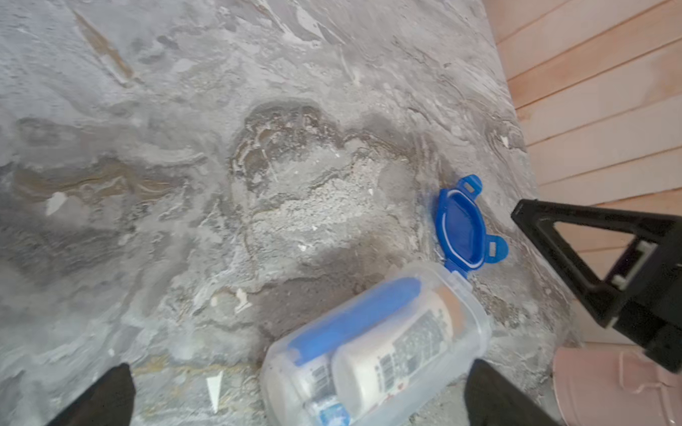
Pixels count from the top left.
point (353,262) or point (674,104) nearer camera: point (353,262)
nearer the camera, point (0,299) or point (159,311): point (0,299)
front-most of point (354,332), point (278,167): point (354,332)
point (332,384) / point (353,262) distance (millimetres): 103
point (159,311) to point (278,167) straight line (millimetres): 123
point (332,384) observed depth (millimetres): 202
